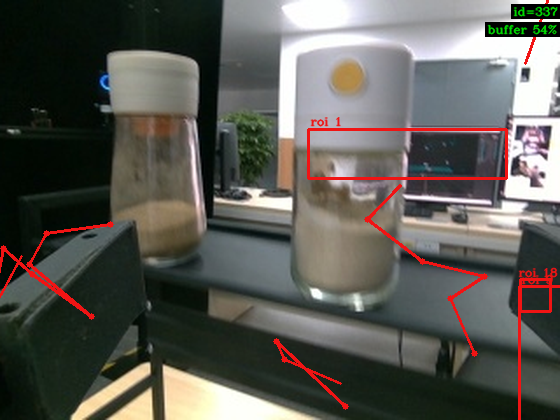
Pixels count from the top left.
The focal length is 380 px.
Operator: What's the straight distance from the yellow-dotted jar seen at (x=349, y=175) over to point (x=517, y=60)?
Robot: 349.6 centimetres
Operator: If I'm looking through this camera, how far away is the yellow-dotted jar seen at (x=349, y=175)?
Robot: 18.9 centimetres
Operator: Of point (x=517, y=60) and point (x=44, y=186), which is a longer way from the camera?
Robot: point (x=517, y=60)
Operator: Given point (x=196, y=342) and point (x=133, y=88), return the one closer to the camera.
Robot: point (x=133, y=88)
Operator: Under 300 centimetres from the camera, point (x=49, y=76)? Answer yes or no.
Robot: yes
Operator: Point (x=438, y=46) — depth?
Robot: 323.2 centimetres
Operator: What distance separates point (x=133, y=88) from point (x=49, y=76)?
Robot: 131.4 centimetres
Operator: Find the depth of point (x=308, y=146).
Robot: 19.5 centimetres
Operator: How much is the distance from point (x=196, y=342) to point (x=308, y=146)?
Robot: 24.8 centimetres
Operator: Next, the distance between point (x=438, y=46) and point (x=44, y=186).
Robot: 318.8 centimetres
